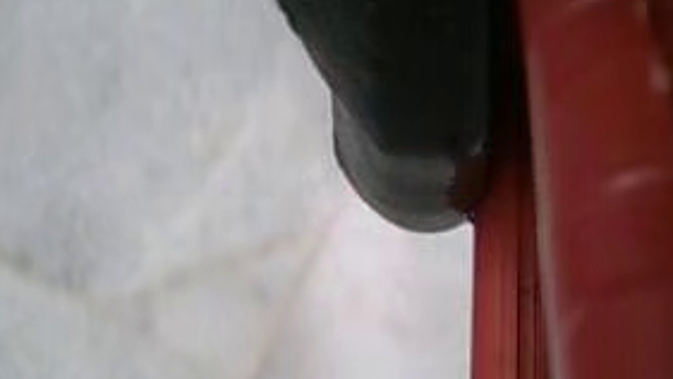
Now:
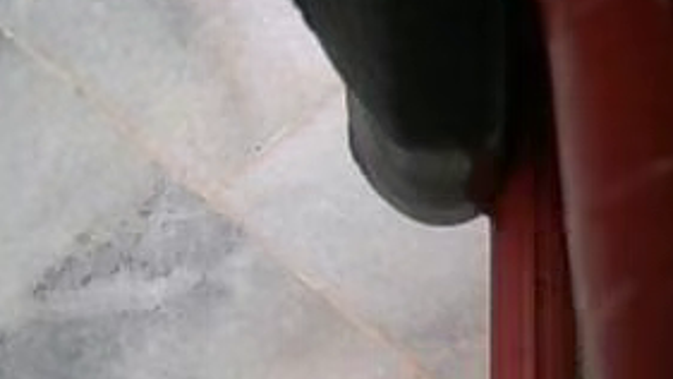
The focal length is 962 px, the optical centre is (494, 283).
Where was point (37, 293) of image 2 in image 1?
out of view
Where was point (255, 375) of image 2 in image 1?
out of view
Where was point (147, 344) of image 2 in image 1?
out of view
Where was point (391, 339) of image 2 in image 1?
out of view
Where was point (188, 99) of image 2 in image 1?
out of view
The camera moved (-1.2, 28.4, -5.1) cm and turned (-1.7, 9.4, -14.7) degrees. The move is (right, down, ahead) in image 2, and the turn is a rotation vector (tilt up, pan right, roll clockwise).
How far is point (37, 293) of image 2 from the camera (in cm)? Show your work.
Match in image 1: out of view, so can't triangulate
Depth: about 57.7 cm
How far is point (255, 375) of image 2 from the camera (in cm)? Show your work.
Match in image 1: out of view, so can't triangulate
Depth: about 56.6 cm
